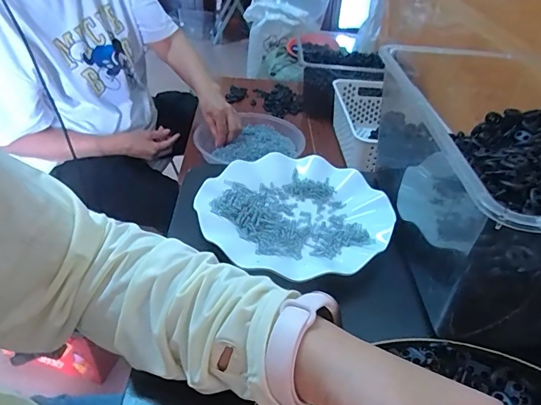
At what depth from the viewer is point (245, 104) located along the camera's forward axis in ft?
3.915

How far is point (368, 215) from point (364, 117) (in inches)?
27.80

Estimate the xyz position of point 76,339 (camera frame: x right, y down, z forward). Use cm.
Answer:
(-44.7, 32.0, 99.8)

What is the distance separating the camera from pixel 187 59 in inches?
41.18

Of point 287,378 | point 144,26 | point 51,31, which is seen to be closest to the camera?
point 287,378

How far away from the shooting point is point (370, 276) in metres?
0.354

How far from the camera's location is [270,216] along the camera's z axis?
0.416 meters

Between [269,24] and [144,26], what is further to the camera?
[269,24]

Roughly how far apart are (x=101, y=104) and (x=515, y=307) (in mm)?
975

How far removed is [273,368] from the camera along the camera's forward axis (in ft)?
0.724

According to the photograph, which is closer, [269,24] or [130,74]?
[130,74]

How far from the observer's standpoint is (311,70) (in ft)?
3.540

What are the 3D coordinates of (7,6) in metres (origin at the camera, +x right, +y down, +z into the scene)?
(-0.478, -0.357, 0.813)

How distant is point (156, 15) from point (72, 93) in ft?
0.955

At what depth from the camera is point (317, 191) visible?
1.494 ft

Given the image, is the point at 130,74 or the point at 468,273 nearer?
the point at 468,273

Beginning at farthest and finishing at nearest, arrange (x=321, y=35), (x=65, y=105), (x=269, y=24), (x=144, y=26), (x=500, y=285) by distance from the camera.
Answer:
(x=269, y=24) → (x=321, y=35) → (x=144, y=26) → (x=65, y=105) → (x=500, y=285)

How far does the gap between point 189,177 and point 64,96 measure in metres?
0.324

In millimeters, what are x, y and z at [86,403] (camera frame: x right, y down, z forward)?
(-205, 227, 480)

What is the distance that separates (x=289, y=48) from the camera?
160.9cm

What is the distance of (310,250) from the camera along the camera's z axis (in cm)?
38.5

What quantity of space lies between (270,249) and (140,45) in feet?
2.948

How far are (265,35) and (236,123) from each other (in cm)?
96.3
